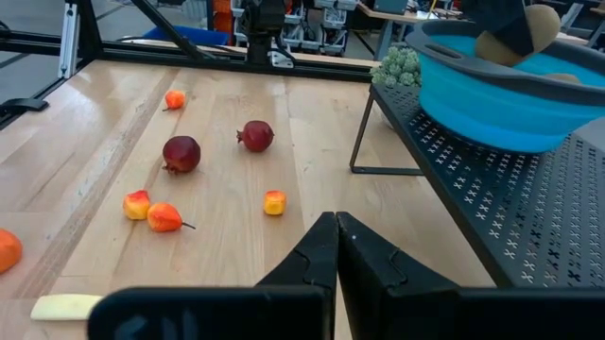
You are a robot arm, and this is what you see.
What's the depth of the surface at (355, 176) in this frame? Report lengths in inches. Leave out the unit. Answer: 18.2
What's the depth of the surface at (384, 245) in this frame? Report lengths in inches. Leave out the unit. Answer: 3.0
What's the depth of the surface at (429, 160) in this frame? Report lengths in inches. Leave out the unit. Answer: 10.4
